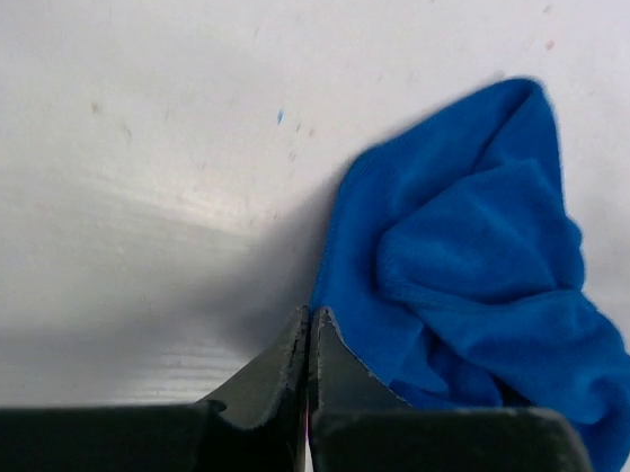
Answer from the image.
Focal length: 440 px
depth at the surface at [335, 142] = 0.227 m.
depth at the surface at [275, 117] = 0.210 m.
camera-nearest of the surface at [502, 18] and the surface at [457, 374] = The surface at [457, 374].
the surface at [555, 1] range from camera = 0.335 m.
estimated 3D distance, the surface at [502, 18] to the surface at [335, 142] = 0.175 m.
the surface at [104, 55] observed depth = 0.172 m.
